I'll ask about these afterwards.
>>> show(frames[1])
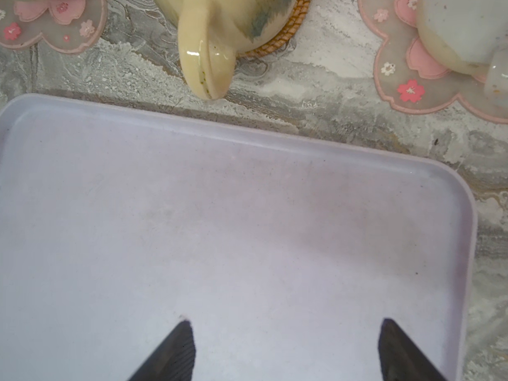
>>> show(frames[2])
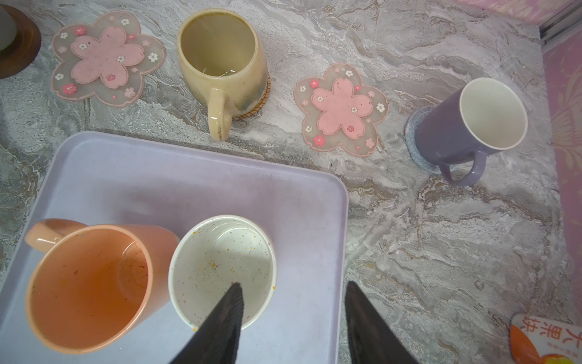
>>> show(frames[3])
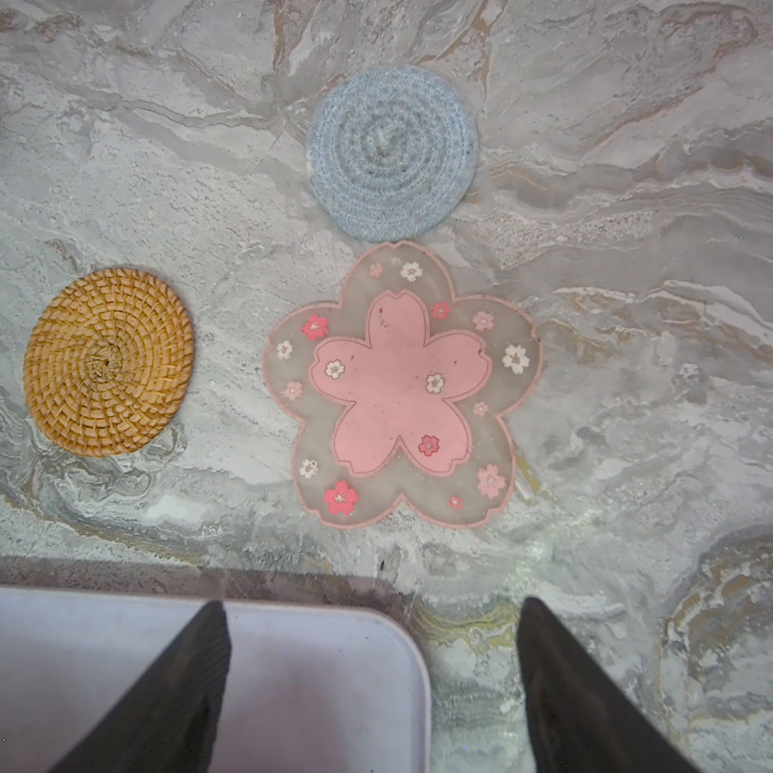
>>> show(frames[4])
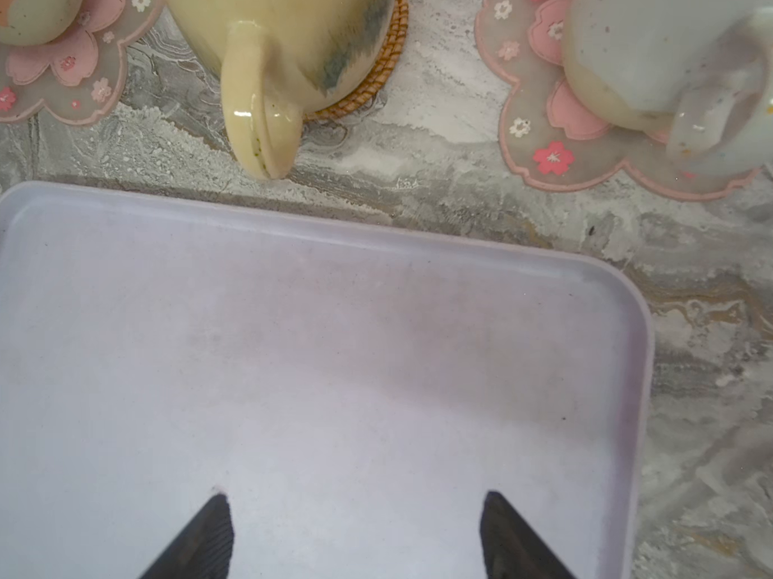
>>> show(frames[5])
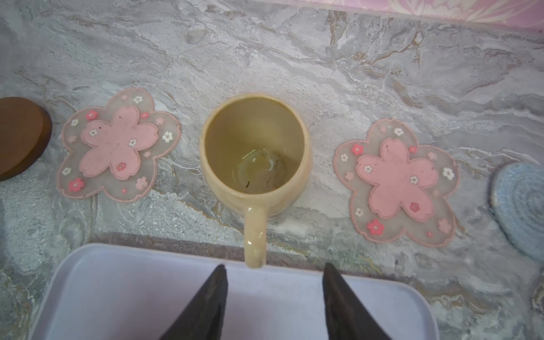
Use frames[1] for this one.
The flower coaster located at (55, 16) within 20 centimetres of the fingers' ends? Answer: no
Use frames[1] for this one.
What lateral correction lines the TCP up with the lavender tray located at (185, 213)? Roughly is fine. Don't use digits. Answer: eight centimetres to the left
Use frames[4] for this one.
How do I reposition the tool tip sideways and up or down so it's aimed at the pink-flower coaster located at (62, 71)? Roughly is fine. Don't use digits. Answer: twenty centimetres to the left, then ten centimetres up
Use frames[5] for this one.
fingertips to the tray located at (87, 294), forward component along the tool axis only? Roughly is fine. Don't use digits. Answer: six centimetres
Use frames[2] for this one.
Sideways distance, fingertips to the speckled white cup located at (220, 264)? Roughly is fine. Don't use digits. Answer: nine centimetres to the left
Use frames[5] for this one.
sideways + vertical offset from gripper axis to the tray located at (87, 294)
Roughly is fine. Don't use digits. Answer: nineteen centimetres to the left, then eleven centimetres down
